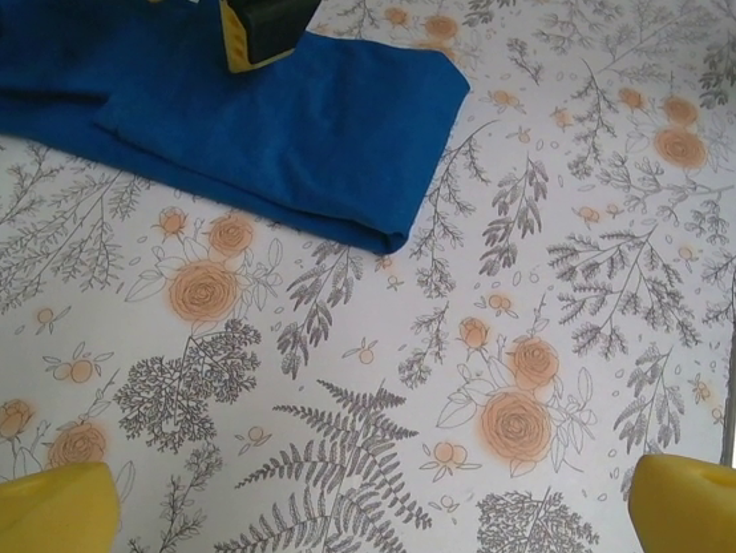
In terms of distance to the camera, between the surface at 392,335 and the surface at 529,109 the larger belongs to the surface at 529,109.
The segment joining the surface at 662,250 and the surface at 425,517 has a length of 9.3 inches.
The distance of the surface at 254,59 from the surface at 266,16 is about 1.2 inches.
